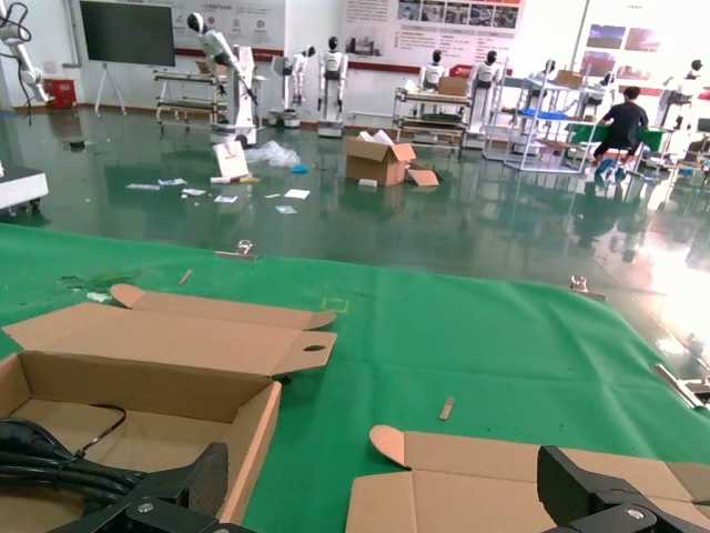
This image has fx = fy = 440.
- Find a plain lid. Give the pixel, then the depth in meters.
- <498, 489>, 0.35 m
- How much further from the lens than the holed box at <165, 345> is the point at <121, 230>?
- 2.39 m
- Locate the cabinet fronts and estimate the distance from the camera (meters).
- no cabinet fronts in view
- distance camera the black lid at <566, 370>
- can't see any black lid
